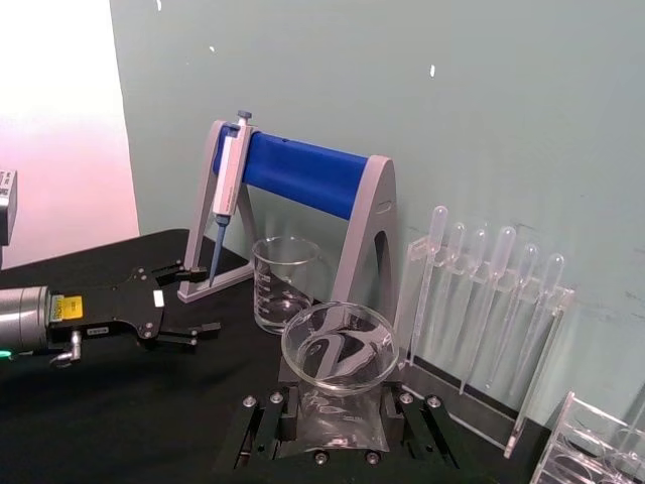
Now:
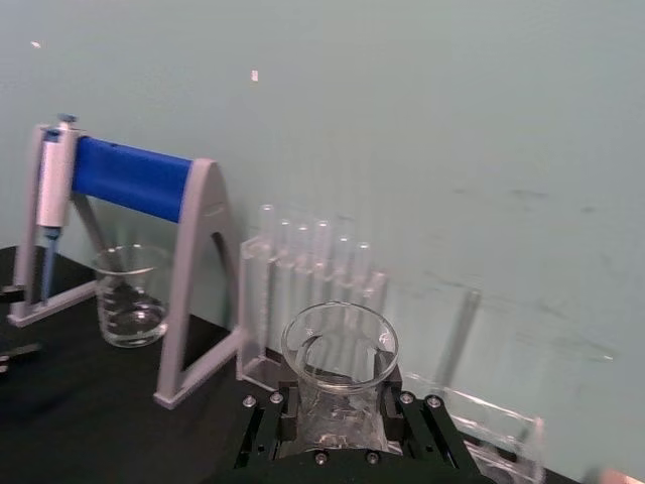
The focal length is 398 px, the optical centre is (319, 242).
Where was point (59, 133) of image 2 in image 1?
[239, 129]
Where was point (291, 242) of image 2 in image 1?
[465, 248]
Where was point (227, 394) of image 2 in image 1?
hidden
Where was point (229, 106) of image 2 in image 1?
[399, 102]
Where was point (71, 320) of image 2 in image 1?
[225, 301]
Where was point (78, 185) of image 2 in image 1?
[247, 176]
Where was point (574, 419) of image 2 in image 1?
out of view
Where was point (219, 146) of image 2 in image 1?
[383, 143]
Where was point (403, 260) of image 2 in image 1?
[595, 278]
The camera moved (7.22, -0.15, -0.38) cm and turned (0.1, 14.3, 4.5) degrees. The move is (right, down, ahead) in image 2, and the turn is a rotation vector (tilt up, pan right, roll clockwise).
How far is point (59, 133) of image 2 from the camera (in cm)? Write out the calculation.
Match in image 1: (239, 129)
Lens distortion: small
Without the rotation = (239, 129) rotated by (-0.1, -14.3, -4.5) degrees = (118, 131)
Parallax in x = 118 − 59 = 59 px
Pixels from centre = 118 − 319 = -201 px
Depth = (focal length × move right − pixels from centre × move ahead) / parallax = (398 × 7.22 − (-201) × (-0.38)) / 59 = (2873.56 − 76.38) / 59 = 2797.18 / 59 = 47.4 cm
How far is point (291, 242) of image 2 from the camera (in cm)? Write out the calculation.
Match in image 1: (465, 248)
Lens distortion: small
Without the rotation = (465, 248) rotated by (-0.1, -14.3, -4.5) degrees = (360, 241)
Parallax in x = 360 − 291 = 69 px
Pixels from centre = 360 − 319 = 41 px
Depth = (focal length × move right − pixels from centre × move ahead) / parallax = (398 × 7.22 − 41 × (-0.38)) / 69 = (2873.56 − (-15.58)) / 69 = 2889.14 / 69 = 41.9 cm
